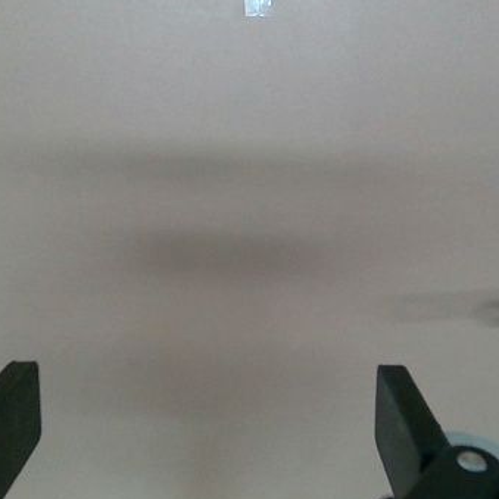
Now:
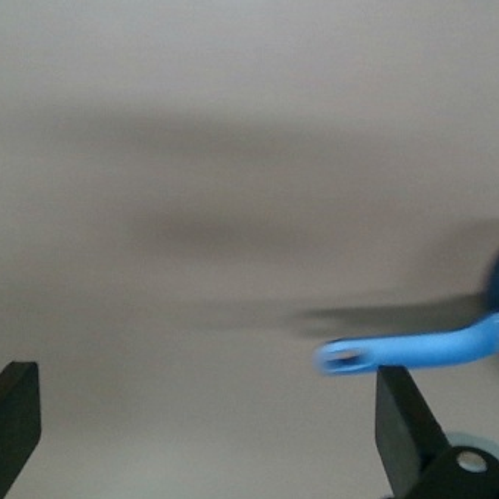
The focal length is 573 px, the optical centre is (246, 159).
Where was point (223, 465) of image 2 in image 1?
hidden
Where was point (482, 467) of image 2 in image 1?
on the gripper
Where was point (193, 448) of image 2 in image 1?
hidden
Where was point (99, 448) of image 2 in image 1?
[305, 433]
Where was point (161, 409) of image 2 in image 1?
[361, 397]
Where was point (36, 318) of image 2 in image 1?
[253, 315]
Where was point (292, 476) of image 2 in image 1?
hidden
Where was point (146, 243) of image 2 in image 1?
[350, 244]
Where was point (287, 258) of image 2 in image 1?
[476, 252]
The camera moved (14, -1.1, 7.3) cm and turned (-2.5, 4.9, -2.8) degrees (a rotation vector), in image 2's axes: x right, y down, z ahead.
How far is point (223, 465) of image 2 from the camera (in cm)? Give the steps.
In image 1: hidden, so can't triangulate
Estimated depth ≈ 56.6 cm
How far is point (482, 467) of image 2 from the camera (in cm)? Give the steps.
In image 1: it moves with the camera, so can't triangulate
Estimated depth ≈ 10.1 cm
